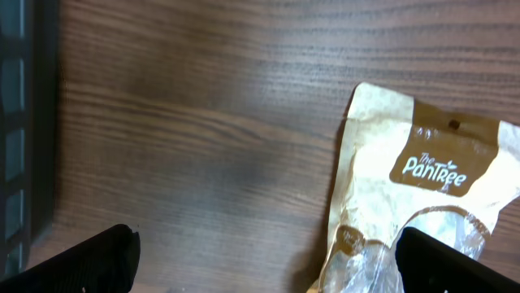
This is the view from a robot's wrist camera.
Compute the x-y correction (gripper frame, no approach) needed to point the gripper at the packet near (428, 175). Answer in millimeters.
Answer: Right 126 millimeters and down 32 millimeters.
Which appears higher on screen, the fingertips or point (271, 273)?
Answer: The fingertips.
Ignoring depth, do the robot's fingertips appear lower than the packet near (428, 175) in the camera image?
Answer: Yes.
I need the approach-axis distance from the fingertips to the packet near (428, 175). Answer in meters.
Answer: About 0.096 meters.
